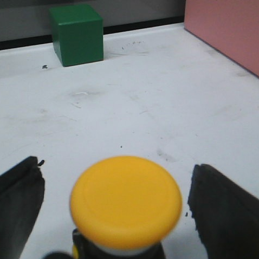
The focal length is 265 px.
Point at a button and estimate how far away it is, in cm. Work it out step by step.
Position in the image: (126, 203)
Opposite edges: (70, 203), (181, 203)
Size in pixels = 181 - 70 = 111 px
Real size ≈ 4.0 cm
Depth = focal length · real size / size in pixels = 265 · 4.0 / 111 = 9.5 cm
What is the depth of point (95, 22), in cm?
28.1
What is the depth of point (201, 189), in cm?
10.4
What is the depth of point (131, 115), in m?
0.240
